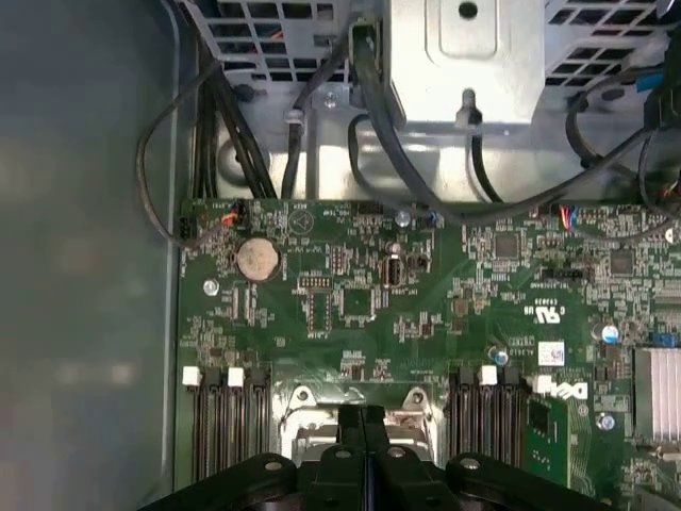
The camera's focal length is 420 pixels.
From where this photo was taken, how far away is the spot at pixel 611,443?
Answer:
approx. 20.5 cm
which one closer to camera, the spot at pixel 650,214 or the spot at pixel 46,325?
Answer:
the spot at pixel 46,325
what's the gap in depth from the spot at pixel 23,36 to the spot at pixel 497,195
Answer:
approx. 11.0 cm
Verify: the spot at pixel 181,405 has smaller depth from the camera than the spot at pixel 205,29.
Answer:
no
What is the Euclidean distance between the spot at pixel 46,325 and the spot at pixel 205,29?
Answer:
approx. 13.0 cm
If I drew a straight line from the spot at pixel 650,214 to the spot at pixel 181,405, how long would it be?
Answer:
approx. 25.2 cm
